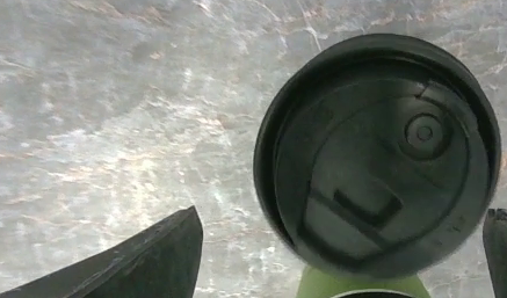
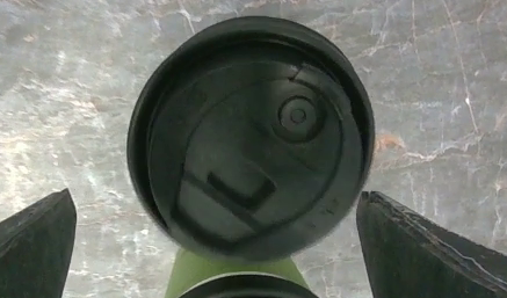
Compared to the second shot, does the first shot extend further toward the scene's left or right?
Left.

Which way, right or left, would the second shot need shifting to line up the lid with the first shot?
Right.

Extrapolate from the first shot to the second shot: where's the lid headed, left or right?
Left.

